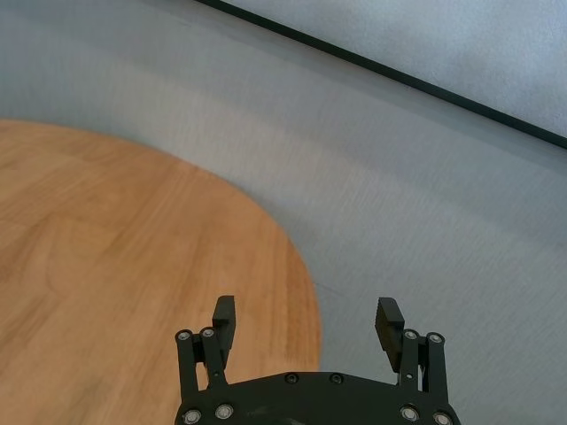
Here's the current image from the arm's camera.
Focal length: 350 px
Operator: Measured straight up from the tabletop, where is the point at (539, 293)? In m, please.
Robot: ~0.037 m
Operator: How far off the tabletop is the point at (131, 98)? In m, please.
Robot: ~0.066 m
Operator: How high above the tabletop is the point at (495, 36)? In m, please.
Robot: ~0.320 m
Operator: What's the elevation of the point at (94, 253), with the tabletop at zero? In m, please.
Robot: ~0.000 m
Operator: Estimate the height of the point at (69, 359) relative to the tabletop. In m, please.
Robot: ~0.000 m
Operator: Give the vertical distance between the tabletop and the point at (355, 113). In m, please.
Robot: ~0.177 m
